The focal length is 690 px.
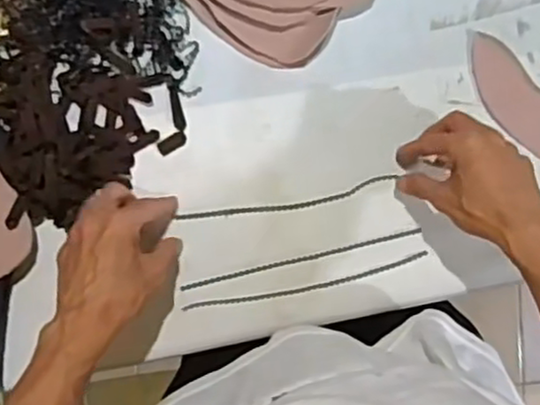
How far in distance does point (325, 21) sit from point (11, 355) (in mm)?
424

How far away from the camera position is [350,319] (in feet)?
2.210

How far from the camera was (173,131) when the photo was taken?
66.5cm

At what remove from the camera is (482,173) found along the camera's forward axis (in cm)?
55.5

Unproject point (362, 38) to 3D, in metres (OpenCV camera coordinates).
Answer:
(0.090, -0.152, 0.672)

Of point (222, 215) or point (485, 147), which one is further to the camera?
point (222, 215)

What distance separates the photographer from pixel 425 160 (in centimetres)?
66.8

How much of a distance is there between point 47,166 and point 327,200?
0.253 metres

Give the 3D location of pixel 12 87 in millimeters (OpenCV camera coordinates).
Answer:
(-225, -98, 646)

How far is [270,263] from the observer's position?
0.663 metres

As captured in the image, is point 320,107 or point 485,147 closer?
point 485,147

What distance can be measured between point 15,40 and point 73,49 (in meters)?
0.052

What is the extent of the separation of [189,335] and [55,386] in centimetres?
19.3

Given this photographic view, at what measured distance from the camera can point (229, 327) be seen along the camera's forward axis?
2.183 ft

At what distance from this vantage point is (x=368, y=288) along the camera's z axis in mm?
668

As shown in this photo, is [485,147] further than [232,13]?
No

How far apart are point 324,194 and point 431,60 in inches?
6.46

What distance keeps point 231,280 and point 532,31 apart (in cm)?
37.3

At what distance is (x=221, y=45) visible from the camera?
66.6 cm

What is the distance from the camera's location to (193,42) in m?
0.666

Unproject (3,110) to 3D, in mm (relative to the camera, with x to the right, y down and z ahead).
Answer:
(-235, -78, 650)
